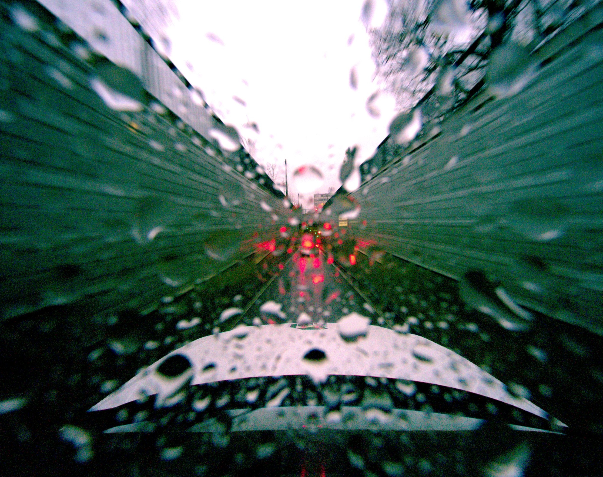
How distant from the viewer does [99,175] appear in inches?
91.5

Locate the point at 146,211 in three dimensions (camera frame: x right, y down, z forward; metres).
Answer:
(-2.11, -0.33, 2.99)

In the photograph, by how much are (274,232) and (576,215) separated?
42.2ft

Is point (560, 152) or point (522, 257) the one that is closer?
point (560, 152)

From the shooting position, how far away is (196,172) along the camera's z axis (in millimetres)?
4427

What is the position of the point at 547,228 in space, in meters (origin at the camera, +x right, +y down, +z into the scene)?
(2.74, -0.09, 2.55)

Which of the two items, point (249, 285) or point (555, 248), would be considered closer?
point (555, 248)

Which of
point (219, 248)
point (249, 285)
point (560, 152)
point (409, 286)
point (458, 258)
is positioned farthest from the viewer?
point (249, 285)

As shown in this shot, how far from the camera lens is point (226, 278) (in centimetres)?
562

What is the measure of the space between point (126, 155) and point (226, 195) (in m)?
3.28

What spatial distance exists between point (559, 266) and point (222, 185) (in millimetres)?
6119

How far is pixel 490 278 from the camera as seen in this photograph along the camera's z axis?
332 cm

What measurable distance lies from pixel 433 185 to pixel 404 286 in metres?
3.01

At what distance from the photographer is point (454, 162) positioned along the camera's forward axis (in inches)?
161

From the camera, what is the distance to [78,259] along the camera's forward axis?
6.83 feet

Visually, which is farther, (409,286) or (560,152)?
(409,286)

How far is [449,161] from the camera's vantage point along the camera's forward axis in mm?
4303

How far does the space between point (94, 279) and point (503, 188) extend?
5.00 m

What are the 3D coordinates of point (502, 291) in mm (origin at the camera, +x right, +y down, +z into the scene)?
(2747, 740, 3143)

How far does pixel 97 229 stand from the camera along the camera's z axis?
2.28m

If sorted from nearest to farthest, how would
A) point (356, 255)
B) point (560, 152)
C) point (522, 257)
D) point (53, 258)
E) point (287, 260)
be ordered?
point (53, 258) < point (560, 152) < point (522, 257) < point (356, 255) < point (287, 260)

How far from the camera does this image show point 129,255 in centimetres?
267

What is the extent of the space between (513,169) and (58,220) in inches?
195
